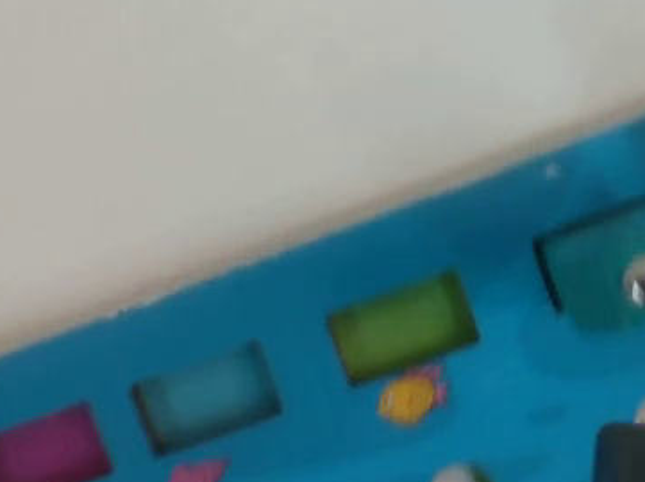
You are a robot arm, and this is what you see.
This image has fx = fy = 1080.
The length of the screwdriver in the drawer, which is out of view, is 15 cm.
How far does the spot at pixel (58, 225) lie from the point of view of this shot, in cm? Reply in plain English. 19.4 centimeters, roughly.
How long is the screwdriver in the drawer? 15 cm
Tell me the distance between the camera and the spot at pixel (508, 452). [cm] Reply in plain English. Its depth is about 18.5 centimeters.
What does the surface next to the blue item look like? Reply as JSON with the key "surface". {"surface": "plain, off-white"}
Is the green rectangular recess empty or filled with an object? Empty
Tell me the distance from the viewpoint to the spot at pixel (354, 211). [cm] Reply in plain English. Approximately 18.8 centimeters.
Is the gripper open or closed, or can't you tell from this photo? Can't tell from this photo
